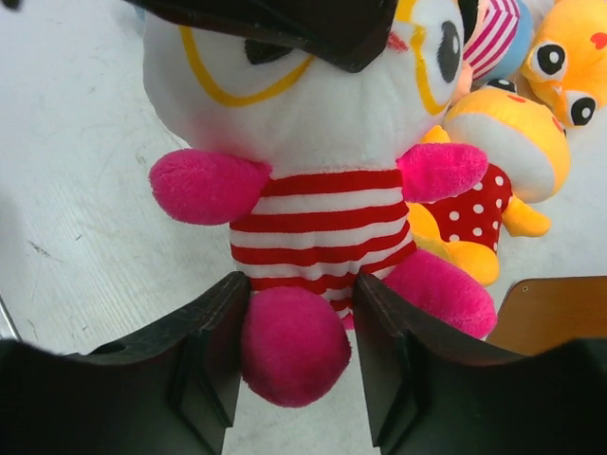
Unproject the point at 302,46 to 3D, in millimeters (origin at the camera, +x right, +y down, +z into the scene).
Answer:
(0, -45, 93)

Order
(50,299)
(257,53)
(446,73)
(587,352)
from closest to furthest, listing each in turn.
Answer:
(587,352) → (257,53) → (446,73) → (50,299)

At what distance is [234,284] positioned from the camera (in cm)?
12.3

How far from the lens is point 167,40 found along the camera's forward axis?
0.353 feet

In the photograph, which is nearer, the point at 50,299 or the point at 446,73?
the point at 446,73

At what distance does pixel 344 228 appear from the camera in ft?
0.410

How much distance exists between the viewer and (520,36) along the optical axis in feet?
1.132

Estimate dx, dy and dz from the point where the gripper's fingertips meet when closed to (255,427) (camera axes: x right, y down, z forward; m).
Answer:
(-0.035, 0.146, 0.154)

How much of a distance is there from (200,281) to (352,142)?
0.765ft

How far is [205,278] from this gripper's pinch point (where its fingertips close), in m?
0.185

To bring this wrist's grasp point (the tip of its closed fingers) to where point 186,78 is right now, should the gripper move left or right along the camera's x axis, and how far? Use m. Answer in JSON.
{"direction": "left", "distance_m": 0.031}

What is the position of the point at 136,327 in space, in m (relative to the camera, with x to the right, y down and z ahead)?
(-0.132, 0.081, 0.297)

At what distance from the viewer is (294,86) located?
10.6 cm

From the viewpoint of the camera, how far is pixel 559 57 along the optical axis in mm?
357

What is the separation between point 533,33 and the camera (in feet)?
1.429

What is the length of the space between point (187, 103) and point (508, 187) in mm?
294

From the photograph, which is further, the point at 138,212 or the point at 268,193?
the point at 138,212

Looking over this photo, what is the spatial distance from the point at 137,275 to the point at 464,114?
0.313m

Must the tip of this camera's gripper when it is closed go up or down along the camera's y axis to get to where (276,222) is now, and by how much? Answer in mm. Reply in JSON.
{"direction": "up", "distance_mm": 20}

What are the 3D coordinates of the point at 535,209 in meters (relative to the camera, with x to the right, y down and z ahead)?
(0.253, -0.019, 0.400)

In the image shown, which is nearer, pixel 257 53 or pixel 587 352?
pixel 587 352

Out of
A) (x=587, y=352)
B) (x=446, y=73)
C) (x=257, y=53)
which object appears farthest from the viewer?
(x=446, y=73)

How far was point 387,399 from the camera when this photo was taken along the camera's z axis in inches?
3.31

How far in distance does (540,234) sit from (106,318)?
1.194 ft

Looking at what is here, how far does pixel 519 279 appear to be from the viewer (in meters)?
0.380

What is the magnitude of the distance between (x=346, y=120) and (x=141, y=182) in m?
0.253

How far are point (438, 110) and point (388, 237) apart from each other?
4.7cm
